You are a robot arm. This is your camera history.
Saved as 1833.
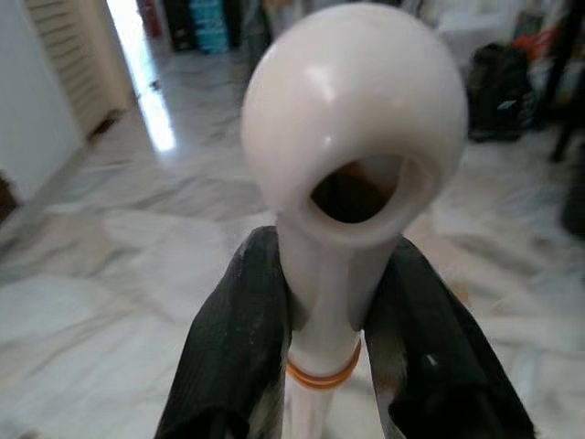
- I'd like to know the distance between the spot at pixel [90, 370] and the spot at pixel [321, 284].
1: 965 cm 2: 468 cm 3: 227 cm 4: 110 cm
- 4: 110 cm
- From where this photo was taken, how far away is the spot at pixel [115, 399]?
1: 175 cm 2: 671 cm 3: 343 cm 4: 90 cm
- 4: 90 cm
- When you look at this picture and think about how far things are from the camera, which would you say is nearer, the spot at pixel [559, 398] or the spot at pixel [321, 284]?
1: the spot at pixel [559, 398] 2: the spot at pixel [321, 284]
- 2: the spot at pixel [321, 284]
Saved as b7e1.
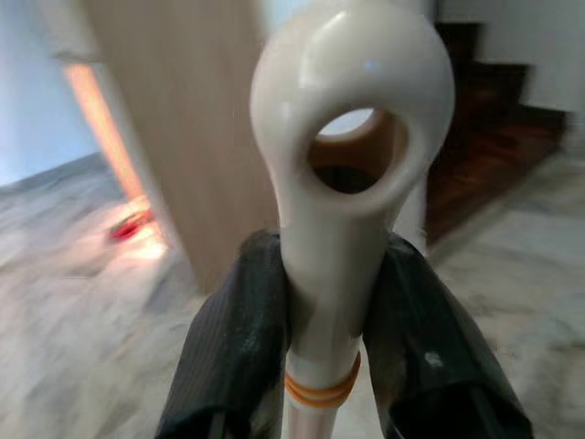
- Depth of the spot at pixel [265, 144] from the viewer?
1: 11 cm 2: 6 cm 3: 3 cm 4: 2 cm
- 2: 6 cm
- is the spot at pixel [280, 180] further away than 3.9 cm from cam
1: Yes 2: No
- 1: Yes
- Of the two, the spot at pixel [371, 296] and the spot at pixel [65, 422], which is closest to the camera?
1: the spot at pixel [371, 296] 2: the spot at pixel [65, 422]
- 1: the spot at pixel [371, 296]
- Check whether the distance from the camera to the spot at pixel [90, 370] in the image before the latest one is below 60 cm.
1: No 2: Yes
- 1: No
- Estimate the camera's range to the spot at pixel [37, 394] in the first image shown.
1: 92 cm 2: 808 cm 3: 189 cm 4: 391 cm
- 1: 92 cm
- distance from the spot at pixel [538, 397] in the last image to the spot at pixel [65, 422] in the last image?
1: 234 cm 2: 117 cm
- 2: 117 cm
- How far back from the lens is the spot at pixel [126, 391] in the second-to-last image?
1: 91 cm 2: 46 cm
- 1: 91 cm
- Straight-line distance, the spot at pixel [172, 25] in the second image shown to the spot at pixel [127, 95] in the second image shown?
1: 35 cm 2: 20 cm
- 2: 20 cm
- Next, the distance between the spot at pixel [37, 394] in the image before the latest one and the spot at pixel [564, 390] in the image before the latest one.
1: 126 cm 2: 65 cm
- 1: 126 cm
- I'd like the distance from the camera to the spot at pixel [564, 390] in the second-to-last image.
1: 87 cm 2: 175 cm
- 1: 87 cm
